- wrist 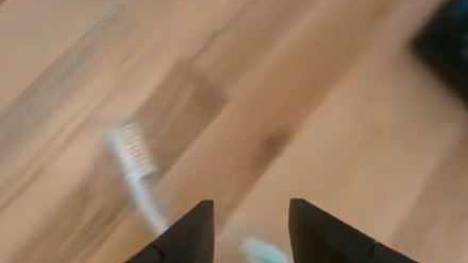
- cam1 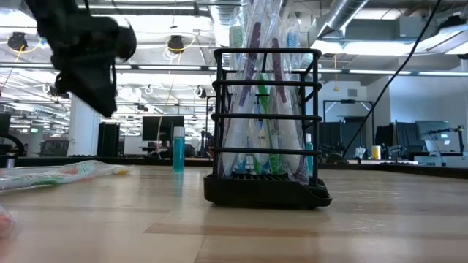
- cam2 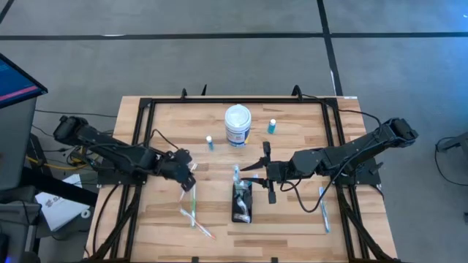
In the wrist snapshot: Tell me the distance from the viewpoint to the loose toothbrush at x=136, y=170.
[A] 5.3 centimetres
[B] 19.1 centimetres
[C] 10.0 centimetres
B
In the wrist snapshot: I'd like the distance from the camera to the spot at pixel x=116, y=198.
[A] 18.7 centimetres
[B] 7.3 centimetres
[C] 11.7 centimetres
A
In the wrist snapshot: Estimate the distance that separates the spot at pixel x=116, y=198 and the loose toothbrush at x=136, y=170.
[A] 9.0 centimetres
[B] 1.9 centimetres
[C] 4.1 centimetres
B
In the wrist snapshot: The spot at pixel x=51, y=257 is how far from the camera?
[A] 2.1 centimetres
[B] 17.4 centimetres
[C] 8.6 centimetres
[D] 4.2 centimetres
B
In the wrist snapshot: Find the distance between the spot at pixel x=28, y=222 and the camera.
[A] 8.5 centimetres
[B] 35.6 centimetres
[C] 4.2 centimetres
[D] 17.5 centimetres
D
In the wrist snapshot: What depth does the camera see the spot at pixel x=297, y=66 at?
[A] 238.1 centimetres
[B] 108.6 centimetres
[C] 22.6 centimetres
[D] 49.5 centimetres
C
